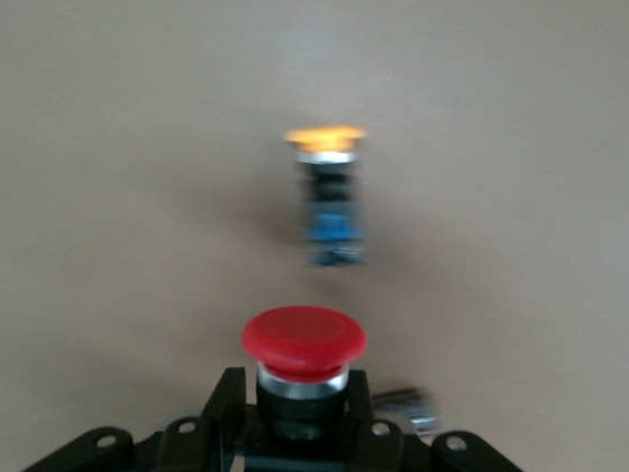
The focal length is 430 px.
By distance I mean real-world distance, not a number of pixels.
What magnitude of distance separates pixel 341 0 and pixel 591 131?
17.1cm

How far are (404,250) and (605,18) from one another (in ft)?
0.587

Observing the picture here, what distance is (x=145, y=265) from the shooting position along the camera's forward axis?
291mm

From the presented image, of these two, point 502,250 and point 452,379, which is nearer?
point 502,250

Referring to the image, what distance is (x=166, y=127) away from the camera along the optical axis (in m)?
0.271

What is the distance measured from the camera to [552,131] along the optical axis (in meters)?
0.260

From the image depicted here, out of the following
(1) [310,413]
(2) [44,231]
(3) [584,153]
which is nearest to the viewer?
(1) [310,413]

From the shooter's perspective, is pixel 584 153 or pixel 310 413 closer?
pixel 310 413

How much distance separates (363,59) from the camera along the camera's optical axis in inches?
10.12

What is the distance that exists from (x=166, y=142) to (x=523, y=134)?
222 millimetres

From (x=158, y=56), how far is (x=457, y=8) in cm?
18.0

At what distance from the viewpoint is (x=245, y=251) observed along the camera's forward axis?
0.937 ft

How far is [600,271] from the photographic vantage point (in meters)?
0.277

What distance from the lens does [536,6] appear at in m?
0.246

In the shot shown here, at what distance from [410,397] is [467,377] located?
43 mm

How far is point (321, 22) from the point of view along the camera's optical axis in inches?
10.00

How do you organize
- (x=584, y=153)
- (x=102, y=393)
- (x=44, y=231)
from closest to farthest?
(x=584, y=153) → (x=44, y=231) → (x=102, y=393)

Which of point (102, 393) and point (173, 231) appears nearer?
point (173, 231)

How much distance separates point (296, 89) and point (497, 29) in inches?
4.88

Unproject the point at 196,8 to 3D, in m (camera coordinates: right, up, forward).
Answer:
(-0.069, 0.134, 0.256)

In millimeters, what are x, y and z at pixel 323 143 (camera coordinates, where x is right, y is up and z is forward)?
(5, 50, 234)

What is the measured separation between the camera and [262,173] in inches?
10.80

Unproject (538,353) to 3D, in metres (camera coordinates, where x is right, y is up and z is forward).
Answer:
(0.154, -0.081, 0.290)
